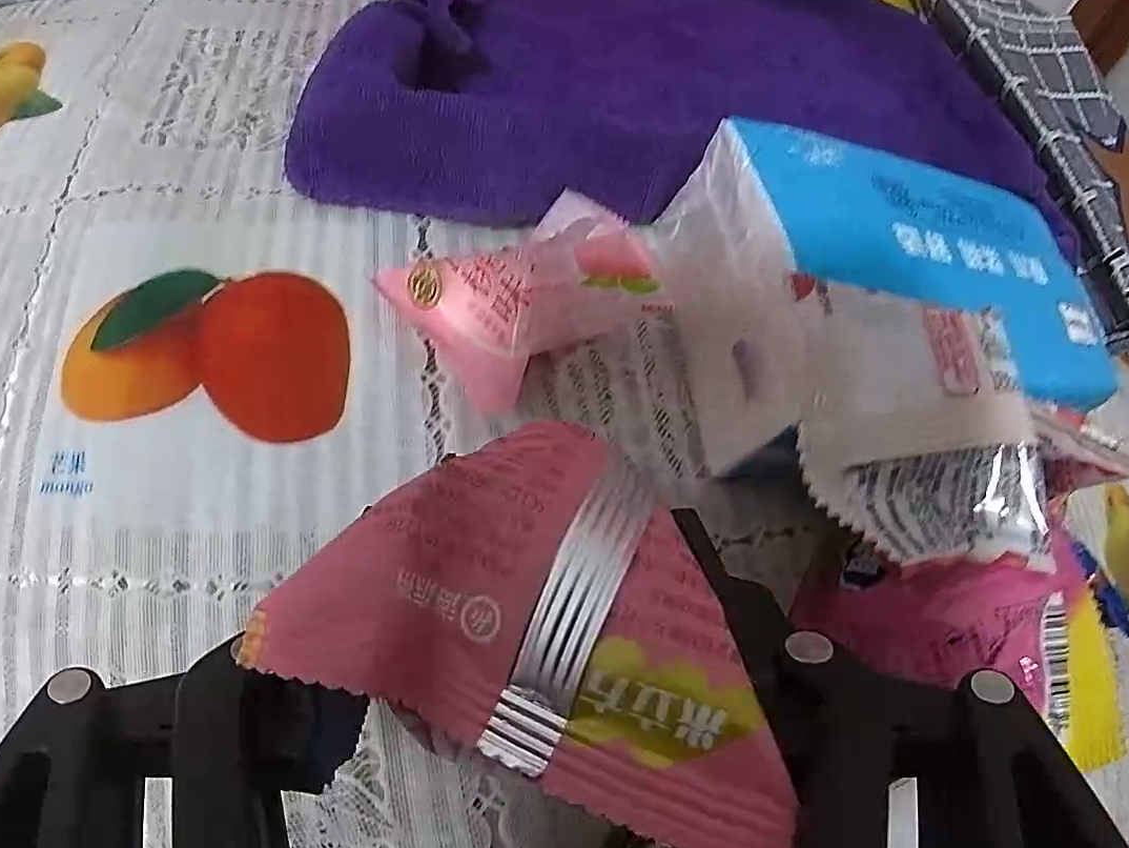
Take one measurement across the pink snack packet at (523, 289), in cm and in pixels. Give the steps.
True size: about 6.1 cm
Endpoints: (436, 347), (625, 222)
Apparent size = sqrt((625 - 436)^2 + (347 - 222)^2) = 227 px
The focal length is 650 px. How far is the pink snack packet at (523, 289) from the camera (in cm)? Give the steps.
Depth = focal length * true size / apparent size = 650 * 6.1 / 227 = 17.5 cm
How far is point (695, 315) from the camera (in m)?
0.181
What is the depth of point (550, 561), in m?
0.079
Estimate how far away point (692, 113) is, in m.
0.250
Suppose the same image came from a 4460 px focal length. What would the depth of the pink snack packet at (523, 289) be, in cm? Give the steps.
Depth = focal length * true size / apparent size = 4460 * 6.1 / 227 = 119.9 cm
